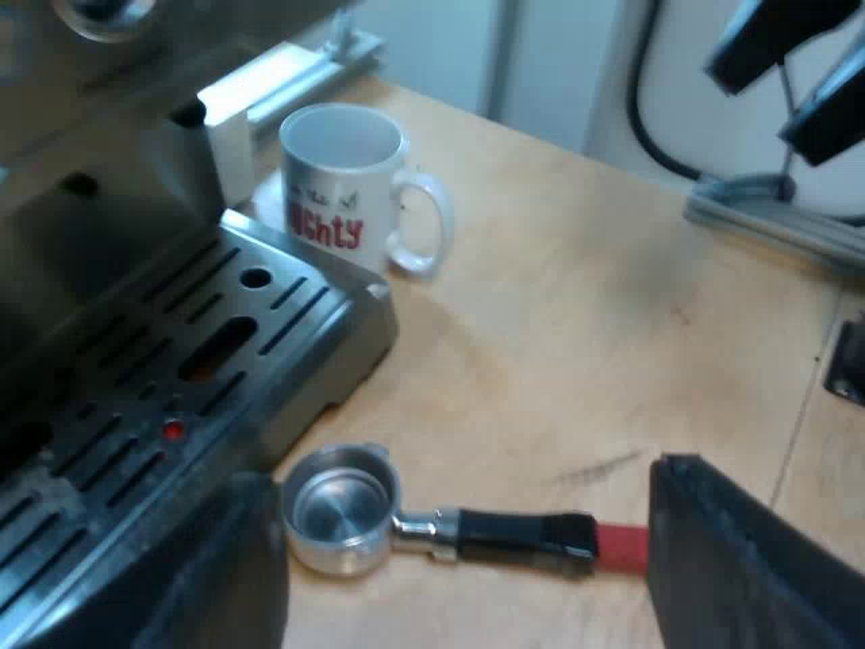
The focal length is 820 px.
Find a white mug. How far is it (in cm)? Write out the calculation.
Position in the image: (349, 183)
Endpoints: (283, 189), (442, 189)
Apparent size = 442 - 283 = 159 px
Real size ~ 10.4 cm
Distance = focal length * real size / apparent size = 820 * 10.4 / 159 = 53.6 cm
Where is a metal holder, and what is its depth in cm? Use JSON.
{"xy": [338, 507], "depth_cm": 42.2}
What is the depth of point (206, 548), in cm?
9.3
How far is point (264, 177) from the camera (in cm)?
65.4
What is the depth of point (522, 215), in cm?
65.3
